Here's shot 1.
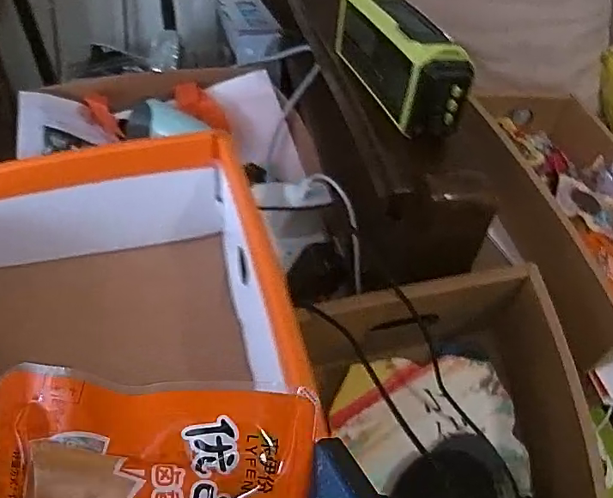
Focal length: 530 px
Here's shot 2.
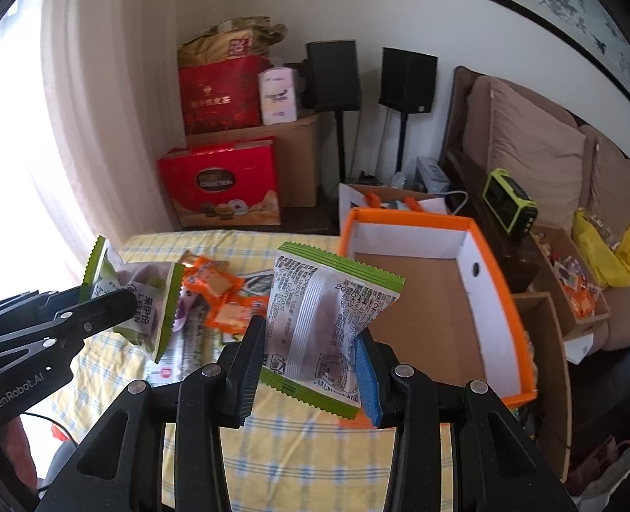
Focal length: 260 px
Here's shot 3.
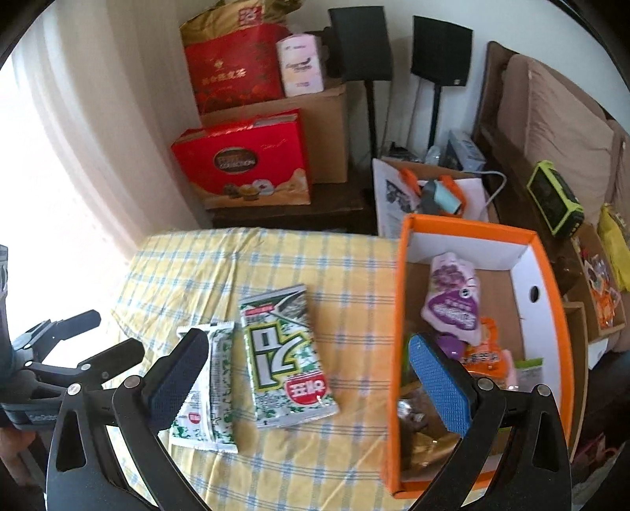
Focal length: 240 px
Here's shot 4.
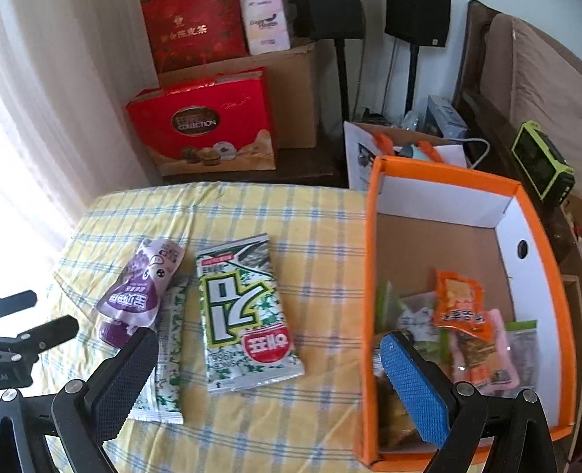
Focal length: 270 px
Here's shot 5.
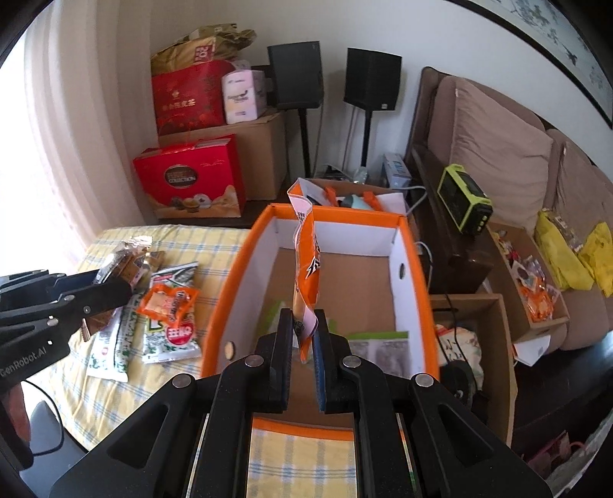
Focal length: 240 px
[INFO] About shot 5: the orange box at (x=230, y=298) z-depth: 20.8cm
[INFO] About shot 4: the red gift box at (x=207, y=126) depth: 53.4cm
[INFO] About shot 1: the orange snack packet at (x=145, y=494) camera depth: 9.9cm
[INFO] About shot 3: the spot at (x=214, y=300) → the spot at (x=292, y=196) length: 39.2cm
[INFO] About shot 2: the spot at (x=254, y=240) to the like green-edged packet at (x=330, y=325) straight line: 30.6cm
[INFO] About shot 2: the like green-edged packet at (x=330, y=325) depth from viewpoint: 10.7cm
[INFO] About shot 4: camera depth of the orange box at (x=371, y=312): 15.0cm
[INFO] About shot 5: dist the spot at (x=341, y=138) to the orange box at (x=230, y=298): 89.2cm
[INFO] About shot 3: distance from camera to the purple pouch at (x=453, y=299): 21.1cm
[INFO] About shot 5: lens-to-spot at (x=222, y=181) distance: 59.6cm
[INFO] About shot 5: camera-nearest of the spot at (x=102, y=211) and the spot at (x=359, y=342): the spot at (x=359, y=342)
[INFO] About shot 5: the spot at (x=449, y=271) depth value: 38.8cm
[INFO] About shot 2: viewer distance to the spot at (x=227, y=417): 6.1cm
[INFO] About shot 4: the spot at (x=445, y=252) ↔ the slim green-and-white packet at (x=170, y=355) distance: 28.3cm
